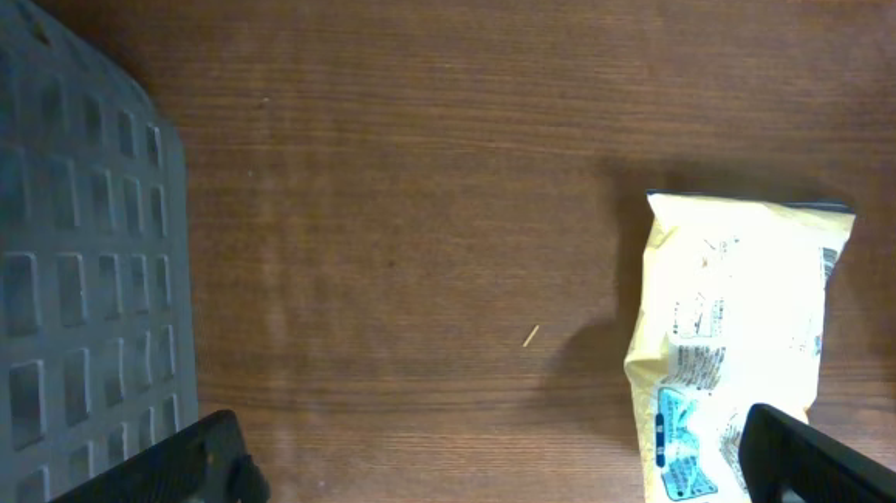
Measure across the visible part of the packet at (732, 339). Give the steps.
Real size: about 16.8 cm
Opposite edges: (709, 502), (752, 202)
Size in the image = sqrt((752 - 709)^2 + (502 - 202)^2) = 303 px
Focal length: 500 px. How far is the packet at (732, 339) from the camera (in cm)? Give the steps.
Distance = focal length * real size / size in the image = 500 * 16.8 / 303 = 27.7 cm
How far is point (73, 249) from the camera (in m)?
0.205
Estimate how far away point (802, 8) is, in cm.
32.5
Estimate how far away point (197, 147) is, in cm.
31.3
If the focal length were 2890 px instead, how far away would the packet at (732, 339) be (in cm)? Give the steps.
Distance = focal length * real size / size in the image = 2890 * 16.8 / 303 = 160.2 cm
